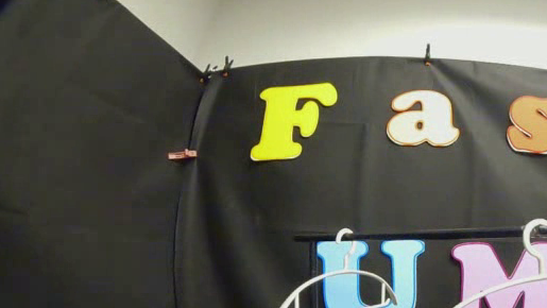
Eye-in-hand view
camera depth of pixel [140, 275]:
0.94 metres
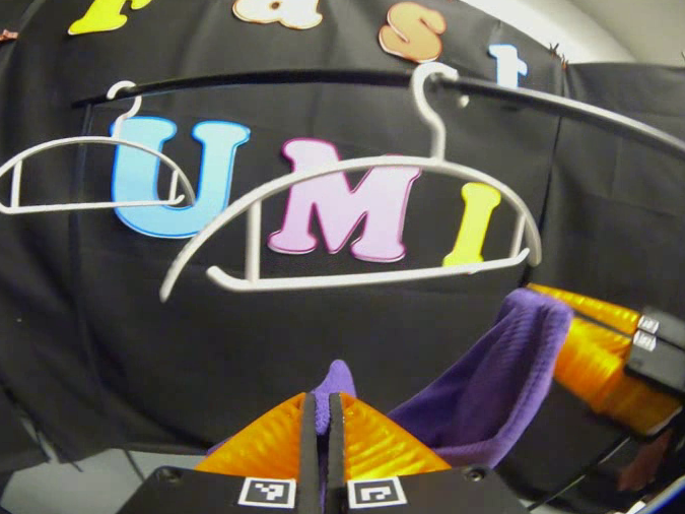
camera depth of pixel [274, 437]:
0.10 metres
